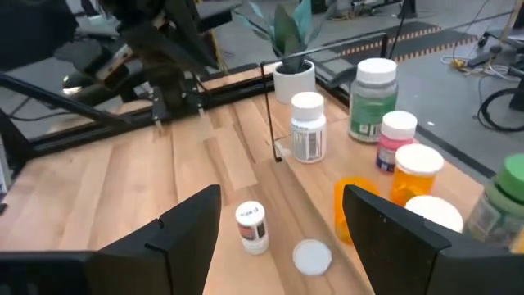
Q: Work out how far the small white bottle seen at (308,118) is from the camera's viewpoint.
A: 347mm.
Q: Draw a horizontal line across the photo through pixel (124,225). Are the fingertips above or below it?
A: Above.
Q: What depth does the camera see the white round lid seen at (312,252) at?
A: 326mm.
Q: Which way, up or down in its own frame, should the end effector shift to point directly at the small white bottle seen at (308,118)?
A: Down.
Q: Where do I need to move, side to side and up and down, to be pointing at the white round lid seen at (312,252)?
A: Right by 54mm / down by 179mm.
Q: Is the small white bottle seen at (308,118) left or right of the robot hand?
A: Right.
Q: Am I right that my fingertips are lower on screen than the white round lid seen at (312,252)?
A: No.
